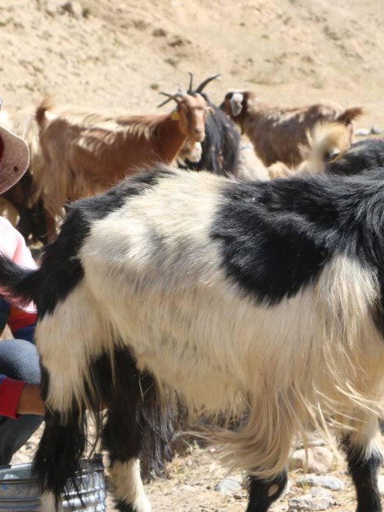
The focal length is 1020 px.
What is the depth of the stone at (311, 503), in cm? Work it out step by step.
Edges: (288, 503), (334, 503)
Actual size ≈ 17.4 cm
Size in pixels = 334 - 288 = 46 px
Depth = focal length * actual size / size in pixels = 1020 * 17.4 / 46 = 385.8 cm
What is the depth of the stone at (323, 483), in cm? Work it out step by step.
Edges: (298, 479), (344, 487)
Actual size ≈ 19.4 cm
Size in pixels = sqrt((344 - 298)^2 + (487 - 479)^2) = 47 px
Depth = focal length * actual size / size in pixels = 1020 * 19.4 / 47 = 421.0 cm
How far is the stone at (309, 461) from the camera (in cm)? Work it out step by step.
Edges: (289, 460), (335, 460)
Actual size ≈ 20.1 cm
Size in pixels = 335 - 289 = 46 px
Depth = focal length * actual size / size in pixels = 1020 * 20.1 / 46 = 445.7 cm
